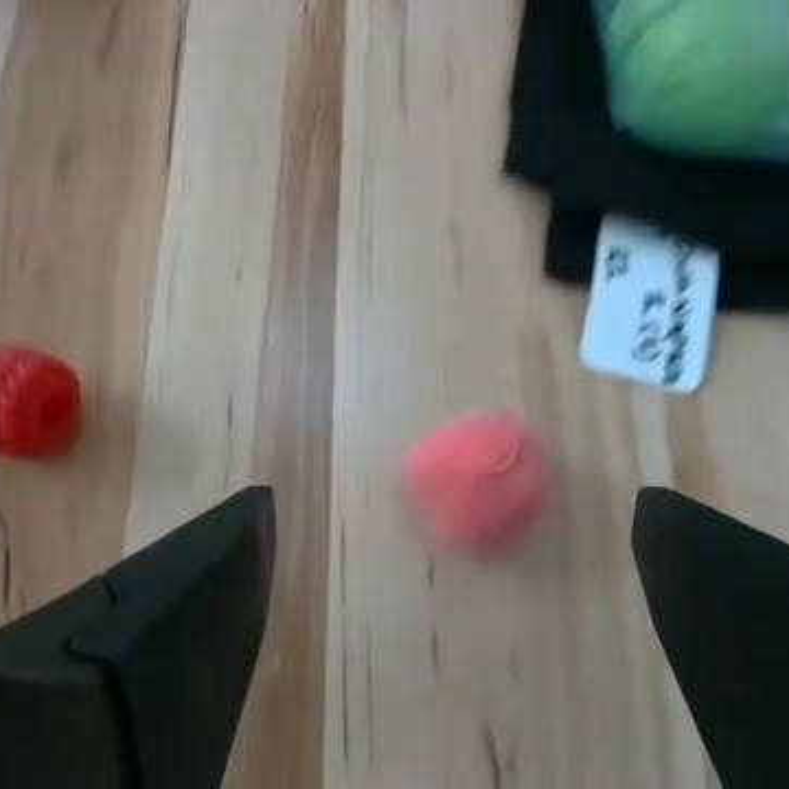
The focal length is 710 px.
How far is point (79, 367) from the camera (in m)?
0.165
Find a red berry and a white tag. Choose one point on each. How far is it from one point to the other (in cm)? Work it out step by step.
Red berry: pixel (9, 399), depth: about 13.9 cm
White tag: pixel (654, 303), depth: about 19.5 cm
Difference in the image plane: about 14.9 cm
Depth difference = 19.5 - 13.9 = 5.6 cm
Distance = sqrt(difference in the image plane^2 + depth difference^2) = sqrt(14.9^2 + 5.6^2) = 15.9 cm
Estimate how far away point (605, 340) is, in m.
0.192
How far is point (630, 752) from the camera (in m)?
0.164
